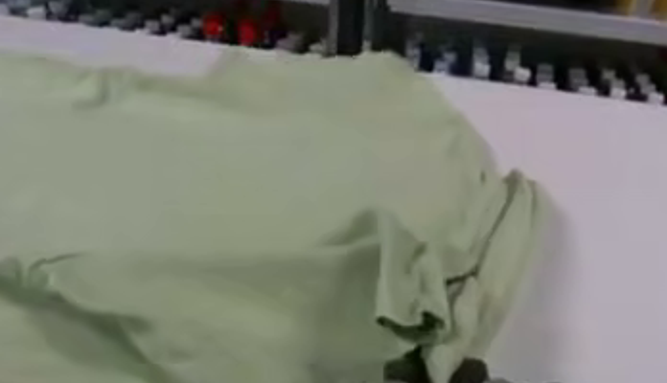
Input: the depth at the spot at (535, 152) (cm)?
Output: Roughly 42.3cm.
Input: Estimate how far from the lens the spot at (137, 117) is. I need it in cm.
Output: Roughly 43.1cm from the viewpoint.
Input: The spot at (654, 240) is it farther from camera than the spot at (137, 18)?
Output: no
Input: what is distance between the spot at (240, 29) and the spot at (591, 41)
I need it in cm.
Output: The distance is about 76.2cm.
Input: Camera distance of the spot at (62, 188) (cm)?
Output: It's 35.3cm away.
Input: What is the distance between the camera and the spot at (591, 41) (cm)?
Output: Approximately 138.5cm.
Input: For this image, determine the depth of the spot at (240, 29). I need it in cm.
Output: The depth is 134.3cm.
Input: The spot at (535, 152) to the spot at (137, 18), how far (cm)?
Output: That's roughly 125.4cm.
